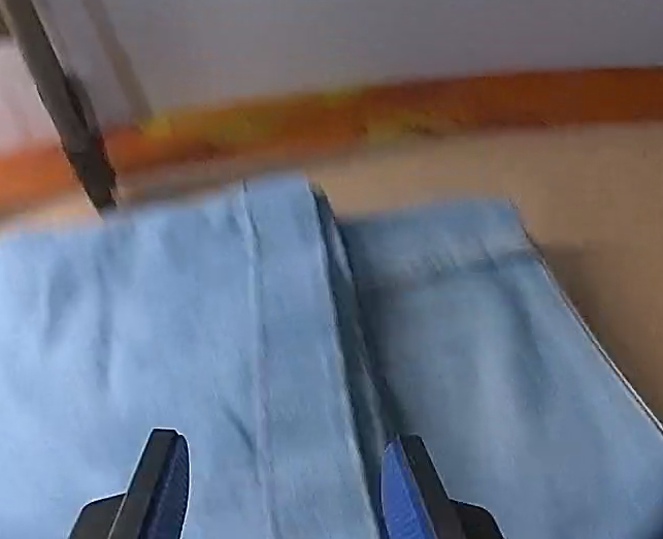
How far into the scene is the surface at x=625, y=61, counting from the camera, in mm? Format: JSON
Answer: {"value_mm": 398}
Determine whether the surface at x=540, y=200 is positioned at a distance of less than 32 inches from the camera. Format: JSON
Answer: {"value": true}
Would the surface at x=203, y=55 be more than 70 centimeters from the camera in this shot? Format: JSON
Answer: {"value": false}
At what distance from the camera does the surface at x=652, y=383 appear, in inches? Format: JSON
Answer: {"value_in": 9.4}
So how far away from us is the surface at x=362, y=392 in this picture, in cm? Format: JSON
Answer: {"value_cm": 20.5}
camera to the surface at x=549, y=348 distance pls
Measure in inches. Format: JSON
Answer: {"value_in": 8.5}
